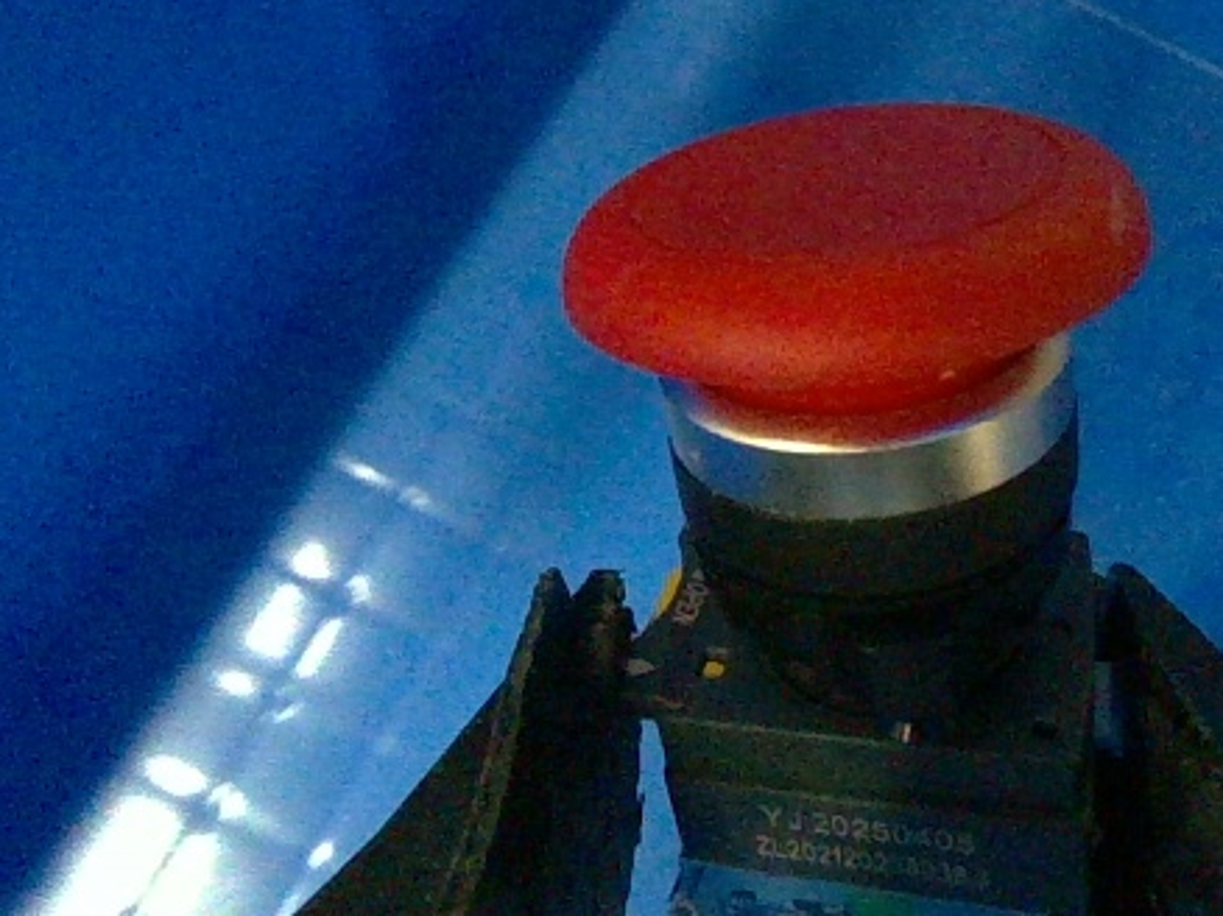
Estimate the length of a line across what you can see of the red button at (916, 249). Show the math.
Physical size ≈ 3.9 cm
Endpoints: (569, 307), (1145, 211)
Size in the image = √((1145 − 569)² + (307 − 211)²) = 584 px
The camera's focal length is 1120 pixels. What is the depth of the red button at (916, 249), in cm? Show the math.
Depth = focal length × physical size ÷ size in the image = 1120 × 3.9 ÷ 584 = 7.5 cm
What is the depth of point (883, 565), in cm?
7.4
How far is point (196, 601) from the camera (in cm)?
22.3
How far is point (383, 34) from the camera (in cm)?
23.2
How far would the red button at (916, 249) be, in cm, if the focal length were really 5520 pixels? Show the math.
Depth = focal length × physical size ÷ size in the image = 5520 × 3.9 ÷ 584 = 36.9 cm
